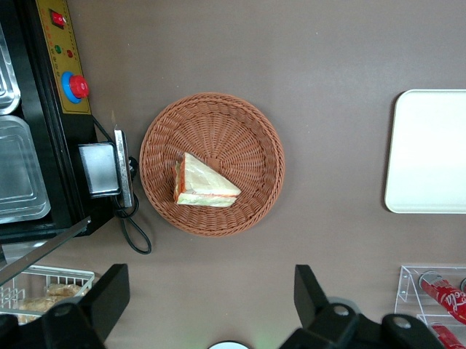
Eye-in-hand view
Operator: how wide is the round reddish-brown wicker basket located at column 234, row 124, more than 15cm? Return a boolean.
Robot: True
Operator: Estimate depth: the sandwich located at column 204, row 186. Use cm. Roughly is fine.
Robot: 53
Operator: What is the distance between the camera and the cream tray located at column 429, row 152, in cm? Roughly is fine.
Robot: 60
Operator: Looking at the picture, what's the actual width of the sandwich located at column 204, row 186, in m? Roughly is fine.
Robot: 0.12
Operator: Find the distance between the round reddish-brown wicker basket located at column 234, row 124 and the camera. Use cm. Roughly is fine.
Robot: 59
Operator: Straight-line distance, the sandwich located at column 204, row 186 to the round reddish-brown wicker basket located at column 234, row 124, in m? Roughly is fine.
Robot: 0.15
